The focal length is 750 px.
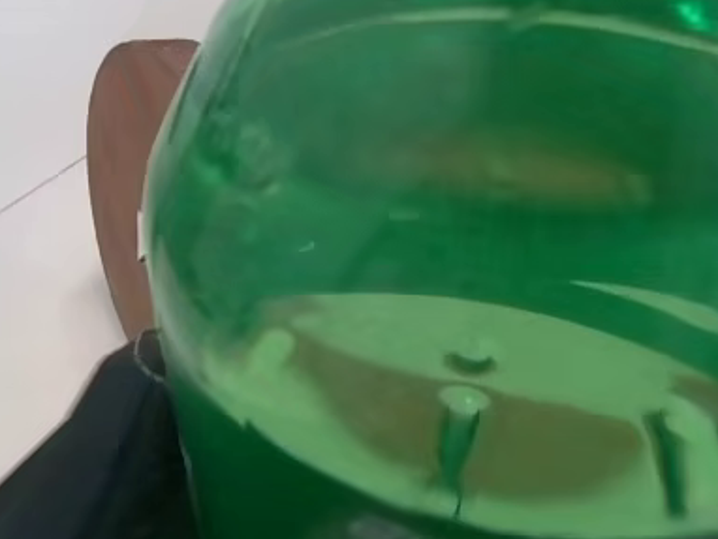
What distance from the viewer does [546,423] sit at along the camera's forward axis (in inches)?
1.80

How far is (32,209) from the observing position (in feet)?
0.86

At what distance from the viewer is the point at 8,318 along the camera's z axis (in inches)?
8.67

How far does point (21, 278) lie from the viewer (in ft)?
0.77

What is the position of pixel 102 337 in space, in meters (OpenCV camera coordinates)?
(-0.072, 0.019, 0.215)

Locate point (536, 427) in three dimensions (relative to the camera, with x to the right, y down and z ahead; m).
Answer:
(0.011, 0.010, 0.046)

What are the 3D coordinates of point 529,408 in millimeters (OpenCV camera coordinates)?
(11, 9, 46)

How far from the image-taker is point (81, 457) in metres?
0.07

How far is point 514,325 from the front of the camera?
49 millimetres

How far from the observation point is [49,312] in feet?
0.73

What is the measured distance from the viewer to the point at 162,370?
0.234ft

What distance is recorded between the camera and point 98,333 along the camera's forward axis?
21.5 centimetres
